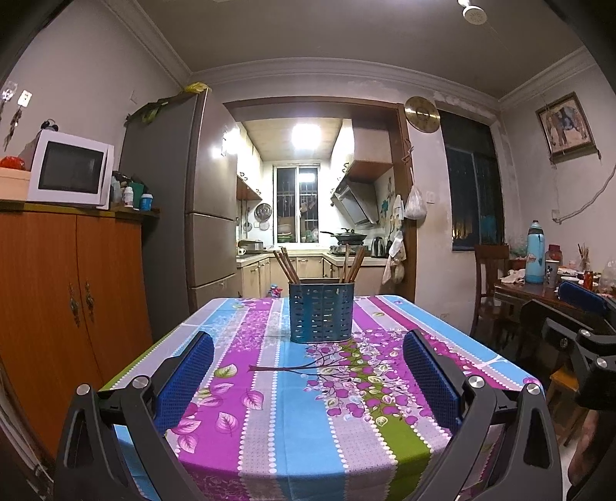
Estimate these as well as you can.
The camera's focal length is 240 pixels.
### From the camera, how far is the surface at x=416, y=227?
1.645 meters

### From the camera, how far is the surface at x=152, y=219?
0.998 meters

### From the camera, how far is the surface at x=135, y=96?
0.960 meters

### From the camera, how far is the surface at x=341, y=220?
3.711 meters

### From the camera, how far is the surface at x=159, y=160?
0.978 meters

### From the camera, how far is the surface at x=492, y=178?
1.742 meters

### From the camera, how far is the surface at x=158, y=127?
0.964 meters

